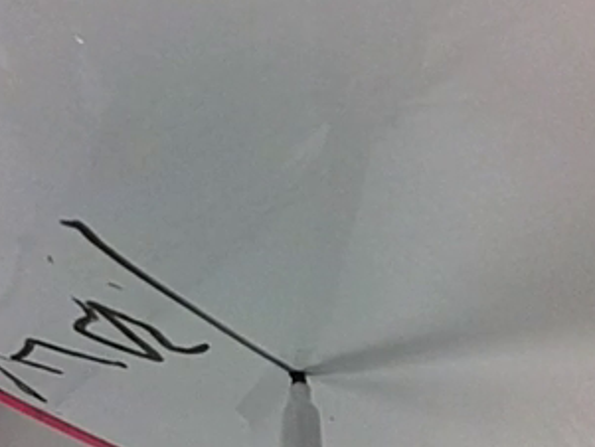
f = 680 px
How far from the camera would you say the spot at <216, 426> is, in millimeters? No need to be exact.
=> The z-distance from the camera to the spot at <216, 426> is 178 mm.
How far from the camera would you say the spot at <325, 252> is, in millimeters? No need to be exact.
=> The z-distance from the camera to the spot at <325, 252> is 113 mm.
How far from the camera would you say the spot at <495, 349> is, in millimeters? No need to be exact.
=> The z-distance from the camera to the spot at <495, 349> is 131 mm.
How far from the camera would you say the spot at <433, 319> is, in millimeters? No need to be exact.
=> The z-distance from the camera to the spot at <433, 319> is 125 mm.
How far from the camera would you say the spot at <172, 107> is, in millimeters? No need to be exact.
=> The z-distance from the camera to the spot at <172, 107> is 92 mm.
How far from the camera would you say the spot at <309, 222> is, in millimeters? No need to be exact.
=> The z-distance from the camera to the spot at <309, 222> is 107 mm.
